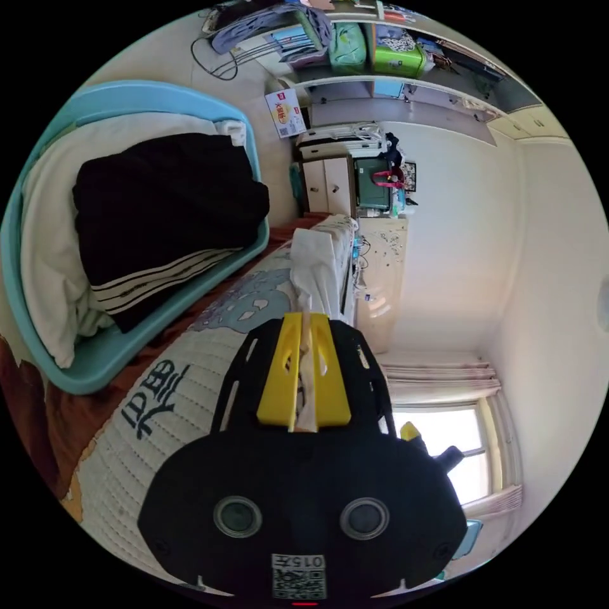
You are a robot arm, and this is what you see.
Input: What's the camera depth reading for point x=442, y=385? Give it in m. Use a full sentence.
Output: The camera is separated from point x=442, y=385 by 2.223m.
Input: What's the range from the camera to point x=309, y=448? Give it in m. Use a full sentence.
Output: In this image, the depth of point x=309, y=448 is roughly 0.046m.
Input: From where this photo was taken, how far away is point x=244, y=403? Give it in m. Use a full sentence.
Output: Measured from the camera, point x=244, y=403 is 0.064m away.
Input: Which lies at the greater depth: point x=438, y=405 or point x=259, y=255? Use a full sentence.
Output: For point x=438, y=405 versus point x=259, y=255, the deeper object is point x=438, y=405.
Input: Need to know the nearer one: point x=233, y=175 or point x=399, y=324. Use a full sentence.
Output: Weighing point x=233, y=175 against point x=399, y=324 for camera distance, the nearer is point x=233, y=175.
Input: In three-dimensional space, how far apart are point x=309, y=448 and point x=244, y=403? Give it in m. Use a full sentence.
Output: The distance of point x=309, y=448 from point x=244, y=403 is about 0.033m.
